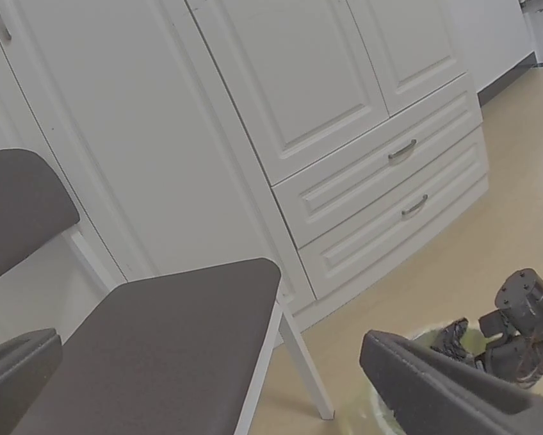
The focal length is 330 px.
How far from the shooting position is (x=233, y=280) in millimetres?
511

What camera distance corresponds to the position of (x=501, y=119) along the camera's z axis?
5.208ft

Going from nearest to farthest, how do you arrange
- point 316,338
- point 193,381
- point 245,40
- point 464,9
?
point 193,381, point 245,40, point 316,338, point 464,9

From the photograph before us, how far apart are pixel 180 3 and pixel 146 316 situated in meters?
0.62

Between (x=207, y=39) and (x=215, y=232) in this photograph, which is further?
(x=215, y=232)

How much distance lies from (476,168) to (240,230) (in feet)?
2.85

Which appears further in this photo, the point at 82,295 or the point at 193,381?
the point at 82,295

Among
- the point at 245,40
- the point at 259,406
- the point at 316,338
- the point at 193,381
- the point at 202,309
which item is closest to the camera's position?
the point at 193,381

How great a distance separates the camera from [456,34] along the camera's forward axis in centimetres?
92.3

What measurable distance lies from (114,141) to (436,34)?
96.7 cm

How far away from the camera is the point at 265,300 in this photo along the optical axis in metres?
0.46

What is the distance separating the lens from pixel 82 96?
57.1 cm

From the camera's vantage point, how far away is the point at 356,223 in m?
0.93

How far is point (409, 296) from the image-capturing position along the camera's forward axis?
0.93 meters

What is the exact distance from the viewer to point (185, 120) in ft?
2.20

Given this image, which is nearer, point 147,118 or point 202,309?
point 202,309

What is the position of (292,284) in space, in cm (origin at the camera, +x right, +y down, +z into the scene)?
(5.9, 17.7, 89.6)

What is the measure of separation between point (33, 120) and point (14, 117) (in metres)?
0.04

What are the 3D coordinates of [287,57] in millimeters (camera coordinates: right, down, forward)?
(47, -371, 726)

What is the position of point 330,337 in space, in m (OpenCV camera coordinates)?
(0.168, 0.330, 0.913)

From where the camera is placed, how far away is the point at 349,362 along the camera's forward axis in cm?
81.5

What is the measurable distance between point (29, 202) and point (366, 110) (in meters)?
0.82

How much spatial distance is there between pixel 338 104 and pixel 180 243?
0.52m
